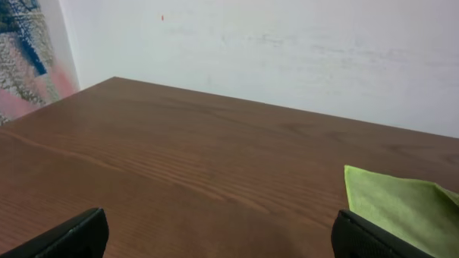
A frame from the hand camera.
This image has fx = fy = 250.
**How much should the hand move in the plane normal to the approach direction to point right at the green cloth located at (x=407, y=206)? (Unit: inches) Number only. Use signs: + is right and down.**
10.4, 6.6

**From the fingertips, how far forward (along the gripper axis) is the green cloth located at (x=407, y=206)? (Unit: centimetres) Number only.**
19.2

